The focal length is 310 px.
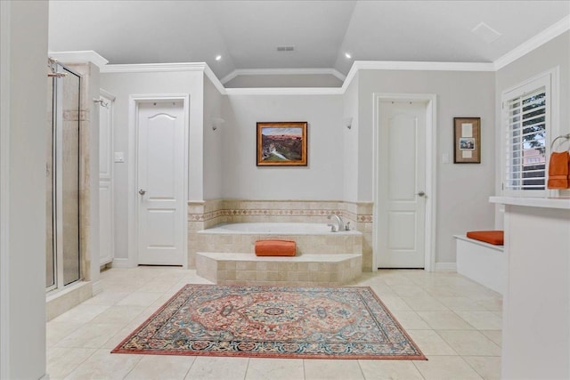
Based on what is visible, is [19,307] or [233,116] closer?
[19,307]

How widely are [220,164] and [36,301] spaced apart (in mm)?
3394

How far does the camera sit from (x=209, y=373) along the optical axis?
165 cm

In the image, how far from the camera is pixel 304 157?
453cm

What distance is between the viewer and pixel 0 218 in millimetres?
1049

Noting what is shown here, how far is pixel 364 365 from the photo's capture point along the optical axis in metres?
1.75

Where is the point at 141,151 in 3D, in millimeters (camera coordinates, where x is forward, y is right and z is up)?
(3840, -1792, 477)

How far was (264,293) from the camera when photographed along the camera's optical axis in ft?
9.42

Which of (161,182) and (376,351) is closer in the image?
(376,351)

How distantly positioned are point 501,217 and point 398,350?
2600 millimetres

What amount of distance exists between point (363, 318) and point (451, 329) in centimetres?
60

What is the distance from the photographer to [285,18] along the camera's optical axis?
3795 mm

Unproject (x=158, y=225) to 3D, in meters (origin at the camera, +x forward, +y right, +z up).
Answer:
(3.82, -1.56, -0.44)

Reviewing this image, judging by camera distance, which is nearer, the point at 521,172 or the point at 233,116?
the point at 521,172

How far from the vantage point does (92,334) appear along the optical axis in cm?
208

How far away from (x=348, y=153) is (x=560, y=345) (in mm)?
3341

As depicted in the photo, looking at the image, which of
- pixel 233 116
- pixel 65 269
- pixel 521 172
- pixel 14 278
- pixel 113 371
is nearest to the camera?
pixel 14 278

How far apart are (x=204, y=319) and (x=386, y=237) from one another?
235 centimetres

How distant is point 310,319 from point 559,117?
2935mm

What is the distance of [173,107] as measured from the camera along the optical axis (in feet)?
12.5

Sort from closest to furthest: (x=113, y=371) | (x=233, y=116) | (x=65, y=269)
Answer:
(x=113, y=371) → (x=65, y=269) → (x=233, y=116)

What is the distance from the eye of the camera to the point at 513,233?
1.24 meters

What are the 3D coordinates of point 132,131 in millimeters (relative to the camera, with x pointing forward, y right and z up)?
(3789, -1878, 723)
